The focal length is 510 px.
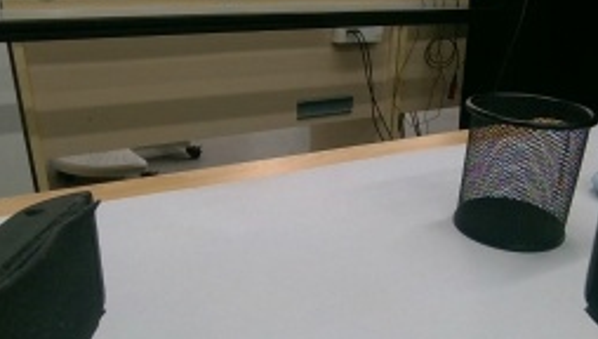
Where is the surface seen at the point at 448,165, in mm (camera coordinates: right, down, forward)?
(157, -3, 540)

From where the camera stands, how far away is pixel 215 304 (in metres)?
0.305

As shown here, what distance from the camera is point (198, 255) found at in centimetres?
35.9

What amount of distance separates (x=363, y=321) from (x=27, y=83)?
4.226ft

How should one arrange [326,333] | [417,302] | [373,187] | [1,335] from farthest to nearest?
[373,187]
[417,302]
[326,333]
[1,335]

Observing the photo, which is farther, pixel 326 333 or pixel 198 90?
pixel 198 90

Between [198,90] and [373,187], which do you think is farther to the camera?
[198,90]

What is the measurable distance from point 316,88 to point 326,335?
1.454 meters

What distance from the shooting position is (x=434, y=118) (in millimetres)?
1944

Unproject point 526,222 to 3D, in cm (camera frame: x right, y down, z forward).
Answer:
(16.2, 3.8, 36.6)

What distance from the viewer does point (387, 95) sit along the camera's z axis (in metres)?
1.808

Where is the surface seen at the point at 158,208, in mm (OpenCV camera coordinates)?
(-118, 33, 428)

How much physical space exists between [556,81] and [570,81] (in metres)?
0.050

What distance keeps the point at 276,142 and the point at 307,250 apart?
6.614 feet

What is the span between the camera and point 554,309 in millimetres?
308

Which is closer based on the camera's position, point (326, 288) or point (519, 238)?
point (326, 288)

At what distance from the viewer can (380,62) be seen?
68.76 inches

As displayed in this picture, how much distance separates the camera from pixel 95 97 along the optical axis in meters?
1.398

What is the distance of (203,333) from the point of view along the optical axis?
28.0 centimetres

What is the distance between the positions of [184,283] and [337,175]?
226 mm

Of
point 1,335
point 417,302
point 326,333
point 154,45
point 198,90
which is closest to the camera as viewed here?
point 1,335

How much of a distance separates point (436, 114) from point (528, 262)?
1650mm

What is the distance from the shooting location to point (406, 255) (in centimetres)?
36.6
